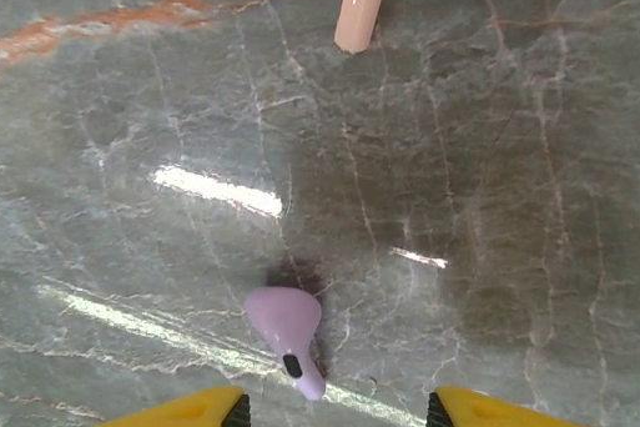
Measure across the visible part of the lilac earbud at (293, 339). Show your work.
Physical size ≈ 1.2 cm
Edge pixels: (275, 352), (320, 320)
Size in the image = sqrt((320 - 275)^2 + (352 - 320)^2) = 55 px
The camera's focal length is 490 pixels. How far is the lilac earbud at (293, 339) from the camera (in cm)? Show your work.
Depth = focal length * physical size / size in the image = 490 * 1.2 / 55 = 10.7 cm
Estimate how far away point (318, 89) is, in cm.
8.8
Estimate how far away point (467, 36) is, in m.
0.08
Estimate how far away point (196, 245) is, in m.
0.11
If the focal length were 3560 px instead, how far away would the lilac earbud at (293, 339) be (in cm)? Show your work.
Depth = focal length * physical size / size in the image = 3560 * 1.2 / 55 = 77.7 cm
